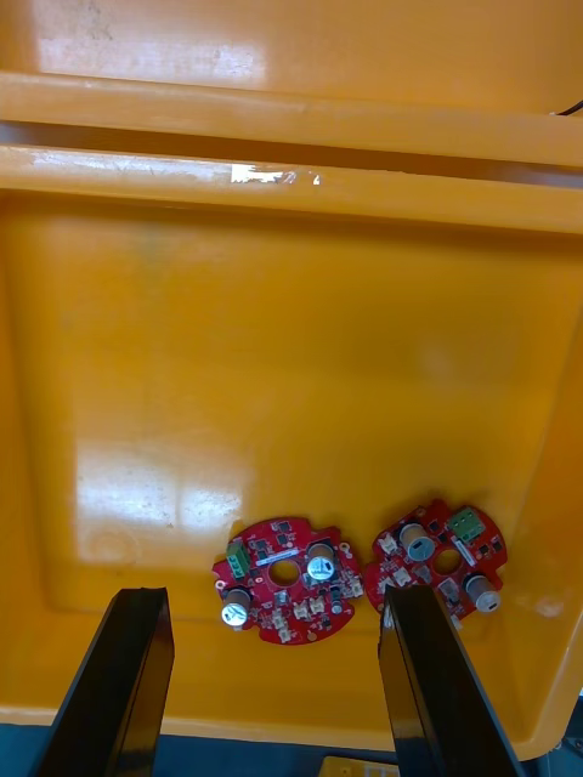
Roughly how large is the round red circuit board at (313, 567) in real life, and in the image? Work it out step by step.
Real size ≈ 7.7 cm
Endpoints: (249, 605), (350, 546)
Apparent size = √((350 - 249)² + (605 - 546)²) = 117 px
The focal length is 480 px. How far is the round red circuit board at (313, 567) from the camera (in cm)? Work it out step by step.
Distance from the camera = focal length × real size / apparent size = 480 × 7.7 / 117 = 31.6 cm
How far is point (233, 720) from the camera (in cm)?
27.6
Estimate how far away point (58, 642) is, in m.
0.307
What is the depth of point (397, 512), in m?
0.290
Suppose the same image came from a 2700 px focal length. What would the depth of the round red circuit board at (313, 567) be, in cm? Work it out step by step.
Distance from the camera = focal length × real size / apparent size = 2700 × 7.7 / 117 = 177.7 cm
